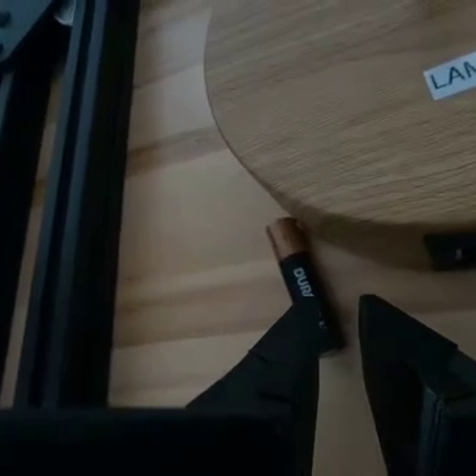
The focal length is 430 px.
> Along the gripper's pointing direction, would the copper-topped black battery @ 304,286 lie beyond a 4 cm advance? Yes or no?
no
